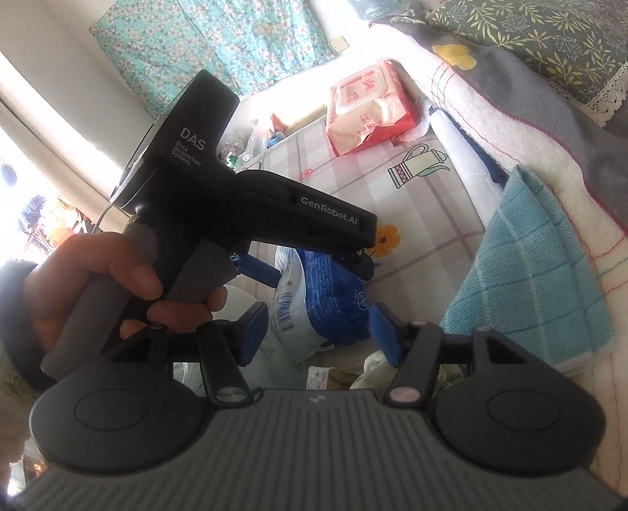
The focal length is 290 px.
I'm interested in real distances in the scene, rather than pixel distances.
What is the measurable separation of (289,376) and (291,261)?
102mm

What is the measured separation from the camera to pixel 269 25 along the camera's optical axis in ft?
4.394

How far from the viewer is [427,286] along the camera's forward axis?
22.6 centimetres

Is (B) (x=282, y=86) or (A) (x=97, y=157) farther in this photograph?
(B) (x=282, y=86)

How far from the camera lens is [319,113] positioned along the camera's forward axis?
173.2 centimetres

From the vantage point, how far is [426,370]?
0.065 metres

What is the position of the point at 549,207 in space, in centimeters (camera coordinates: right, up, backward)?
(14.4, 2.0, -14.1)

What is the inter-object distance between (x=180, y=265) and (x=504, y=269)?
0.611 ft

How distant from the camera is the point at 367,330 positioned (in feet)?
0.701

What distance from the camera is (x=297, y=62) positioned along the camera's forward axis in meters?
1.524

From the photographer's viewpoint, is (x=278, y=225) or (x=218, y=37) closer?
(x=278, y=225)

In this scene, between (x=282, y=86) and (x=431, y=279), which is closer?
(x=431, y=279)

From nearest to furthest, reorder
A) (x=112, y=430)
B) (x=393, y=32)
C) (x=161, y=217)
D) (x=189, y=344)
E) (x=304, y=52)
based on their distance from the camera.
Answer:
(x=112, y=430) → (x=189, y=344) → (x=161, y=217) → (x=393, y=32) → (x=304, y=52)

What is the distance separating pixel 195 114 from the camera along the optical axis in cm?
13.4

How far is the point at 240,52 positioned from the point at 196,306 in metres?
1.776

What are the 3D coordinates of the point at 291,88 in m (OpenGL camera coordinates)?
(-0.170, 0.953, -1.672)

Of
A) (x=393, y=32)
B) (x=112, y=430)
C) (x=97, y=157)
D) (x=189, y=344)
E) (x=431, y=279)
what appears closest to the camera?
(x=112, y=430)

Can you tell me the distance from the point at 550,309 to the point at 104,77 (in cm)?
226.4

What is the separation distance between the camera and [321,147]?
456mm

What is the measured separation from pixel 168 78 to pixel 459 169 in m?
1.889

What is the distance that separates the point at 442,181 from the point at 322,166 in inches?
7.59

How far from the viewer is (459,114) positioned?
23.3cm

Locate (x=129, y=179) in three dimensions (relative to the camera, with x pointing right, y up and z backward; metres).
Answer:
(-0.093, 0.030, -0.121)
